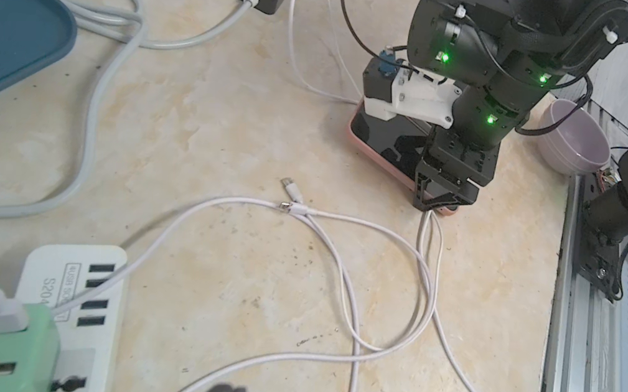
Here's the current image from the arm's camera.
Now determine: the spot at pixel (260,26) or the white power strip at (103,356), which is farther from the camera? Answer: the spot at pixel (260,26)
Now determine: the spot at pixel (412,104) or the spot at pixel (538,11), which is farther from the camera? Answer: the spot at pixel (412,104)
Give me the depth of the spot at pixel (342,284). In inches, please. Answer: 14.5in
The spot at pixel (461,203) is how far from the camera in inches? Answer: 15.6in
